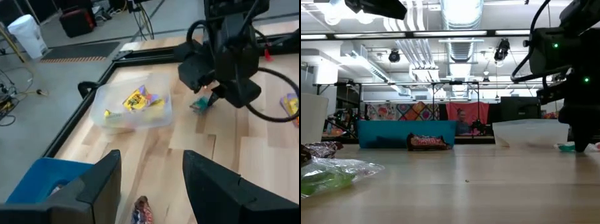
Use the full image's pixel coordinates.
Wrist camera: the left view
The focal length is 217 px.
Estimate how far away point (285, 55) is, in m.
0.531
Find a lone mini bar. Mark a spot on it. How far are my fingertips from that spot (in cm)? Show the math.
Where the fingertips would meet: at (153, 159), depth ≈ 11.0 cm
Lone mini bar: at (142, 218), depth ≈ 32.3 cm
Ahead = object depth − fingertip depth = 32.3 − 11.0 = 21.3 cm
Right of the fingertips ≈ 0.4 cm
Down from the fingertips ≈ 12.6 cm
Distance = √(ahead² + right² + down²) = √(21.3² + 0.4² + 12.6²) = 24.8 cm
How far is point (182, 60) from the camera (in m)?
0.449
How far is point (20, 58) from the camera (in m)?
3.836
